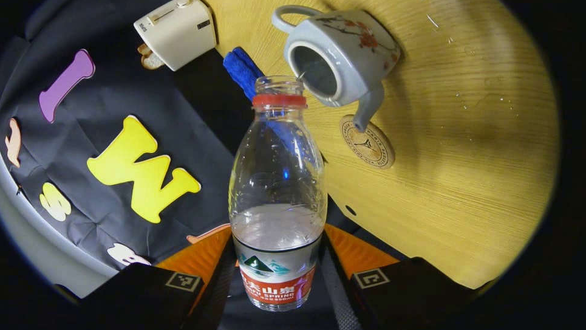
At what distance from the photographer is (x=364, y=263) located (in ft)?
0.282

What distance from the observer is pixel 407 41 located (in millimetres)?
87

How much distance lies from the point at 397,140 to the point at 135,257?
3.415ft

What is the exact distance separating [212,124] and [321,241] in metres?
0.486

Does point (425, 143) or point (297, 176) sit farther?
point (425, 143)

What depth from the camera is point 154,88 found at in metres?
0.409

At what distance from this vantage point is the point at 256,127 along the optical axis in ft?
0.311

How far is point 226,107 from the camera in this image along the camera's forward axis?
501 mm

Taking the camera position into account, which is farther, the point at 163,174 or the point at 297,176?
the point at 163,174

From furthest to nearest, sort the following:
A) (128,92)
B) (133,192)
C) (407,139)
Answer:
1. (133,192)
2. (128,92)
3. (407,139)

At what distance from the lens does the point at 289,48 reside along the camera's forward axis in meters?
0.095

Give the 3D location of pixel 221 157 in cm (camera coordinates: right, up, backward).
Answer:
(-20.5, 2.4, -53.5)

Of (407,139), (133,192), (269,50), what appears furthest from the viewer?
(133,192)

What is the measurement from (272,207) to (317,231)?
3.4 centimetres

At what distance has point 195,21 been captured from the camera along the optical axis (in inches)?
9.29

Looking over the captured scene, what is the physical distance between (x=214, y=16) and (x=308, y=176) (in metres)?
0.420

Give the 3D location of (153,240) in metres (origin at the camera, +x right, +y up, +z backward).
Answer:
(-0.534, -0.357, -0.568)

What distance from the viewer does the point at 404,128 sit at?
0.536 feet

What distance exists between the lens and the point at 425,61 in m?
0.089

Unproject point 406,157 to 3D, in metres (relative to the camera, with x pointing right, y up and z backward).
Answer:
(0.127, 0.007, -0.191)

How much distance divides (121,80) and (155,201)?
1.505 ft

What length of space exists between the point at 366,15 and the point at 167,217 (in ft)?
2.460

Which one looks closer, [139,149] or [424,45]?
[424,45]
